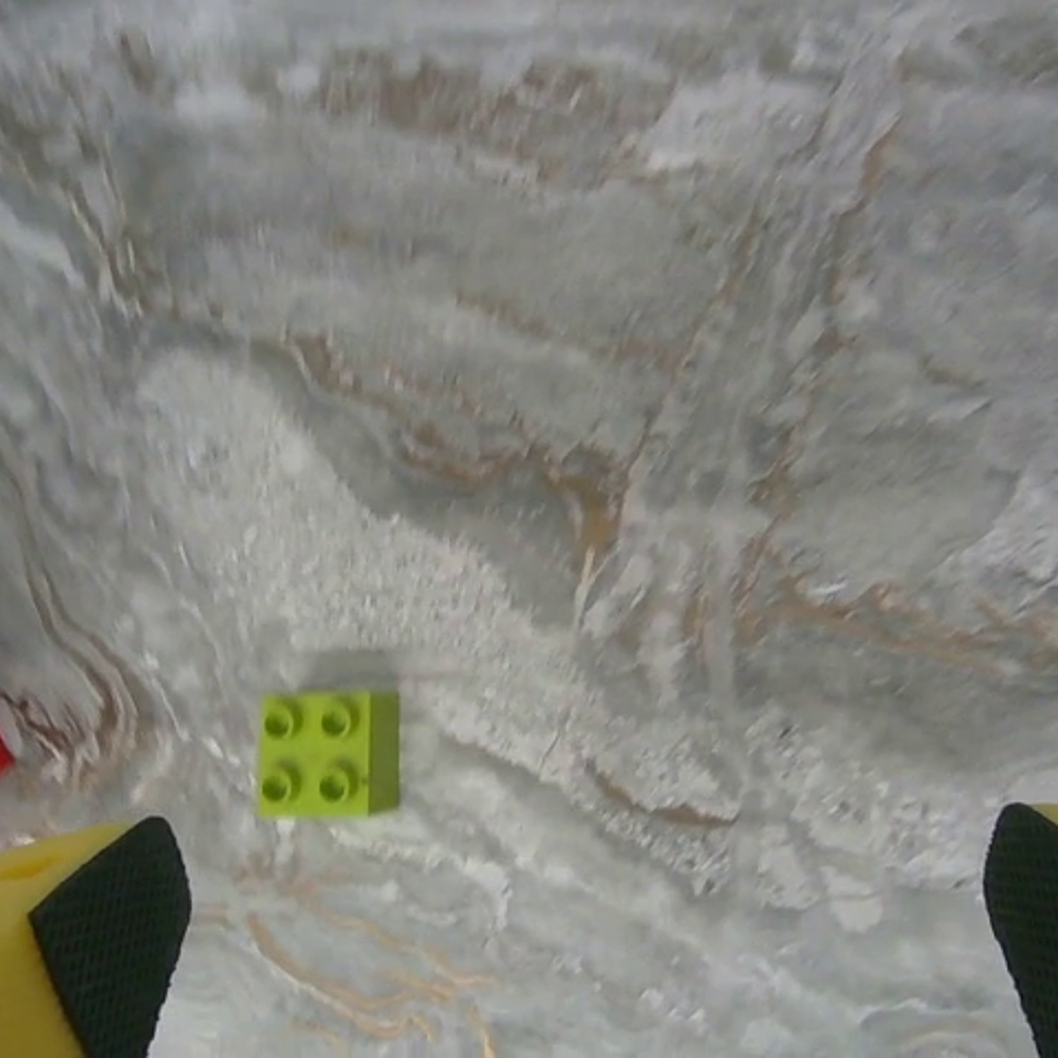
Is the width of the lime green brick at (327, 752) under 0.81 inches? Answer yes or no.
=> no
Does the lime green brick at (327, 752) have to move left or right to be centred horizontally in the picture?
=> right
